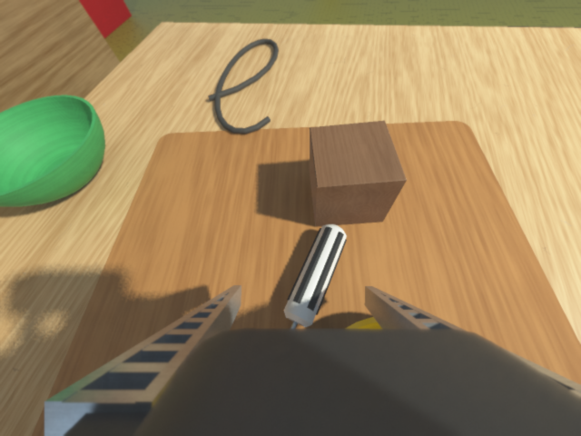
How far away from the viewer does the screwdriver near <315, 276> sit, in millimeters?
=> 153 mm.
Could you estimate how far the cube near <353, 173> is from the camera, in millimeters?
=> 149 mm.
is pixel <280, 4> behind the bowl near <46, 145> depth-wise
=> Yes.
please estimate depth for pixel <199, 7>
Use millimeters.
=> 2022 mm.
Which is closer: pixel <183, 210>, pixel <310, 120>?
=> Pixel <183, 210>.
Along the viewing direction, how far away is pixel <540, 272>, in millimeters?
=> 163 mm.
